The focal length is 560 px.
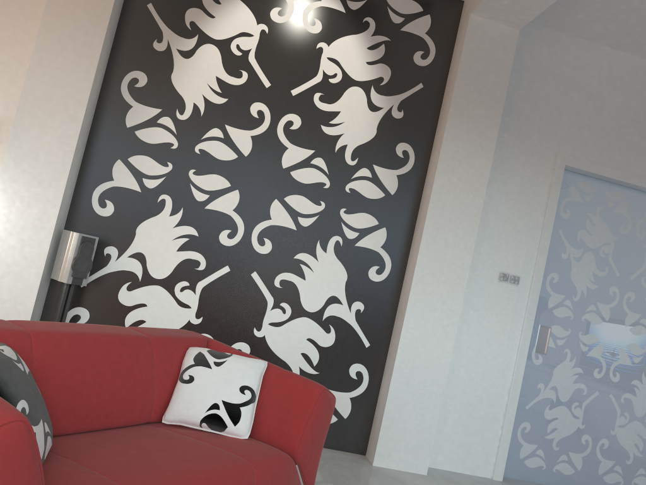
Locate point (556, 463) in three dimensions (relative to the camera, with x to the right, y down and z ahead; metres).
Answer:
(1.83, 1.74, 4.40)

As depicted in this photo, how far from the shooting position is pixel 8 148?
3.55 m

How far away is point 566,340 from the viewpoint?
4453 millimetres

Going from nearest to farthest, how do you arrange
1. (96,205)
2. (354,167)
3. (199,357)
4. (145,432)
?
(145,432) < (199,357) < (96,205) < (354,167)

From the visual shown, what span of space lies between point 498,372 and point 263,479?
2.56m

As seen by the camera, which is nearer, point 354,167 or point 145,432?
point 145,432

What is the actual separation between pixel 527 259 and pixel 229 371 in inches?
106

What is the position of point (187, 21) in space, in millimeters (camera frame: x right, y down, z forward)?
(-957, -1559, 3956)

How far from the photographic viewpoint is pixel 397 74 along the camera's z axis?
4198 millimetres

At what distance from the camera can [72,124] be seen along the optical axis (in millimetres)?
3616

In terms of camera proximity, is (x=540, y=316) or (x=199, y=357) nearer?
(x=199, y=357)

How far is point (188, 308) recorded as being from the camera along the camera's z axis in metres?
3.89

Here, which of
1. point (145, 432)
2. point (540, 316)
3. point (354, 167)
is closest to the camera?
point (145, 432)

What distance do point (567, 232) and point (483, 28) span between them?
1.73 m

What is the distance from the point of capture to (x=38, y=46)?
3.60 meters

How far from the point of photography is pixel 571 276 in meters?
4.48

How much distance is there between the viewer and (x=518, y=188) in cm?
433

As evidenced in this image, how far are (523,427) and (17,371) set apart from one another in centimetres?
378

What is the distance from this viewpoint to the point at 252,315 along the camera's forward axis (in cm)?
396

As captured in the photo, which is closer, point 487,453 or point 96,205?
point 96,205

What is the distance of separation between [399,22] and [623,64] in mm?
1886

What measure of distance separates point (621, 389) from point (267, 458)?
345 centimetres

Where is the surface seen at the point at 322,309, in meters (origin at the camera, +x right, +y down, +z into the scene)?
(0.00, 0.49, 4.04)
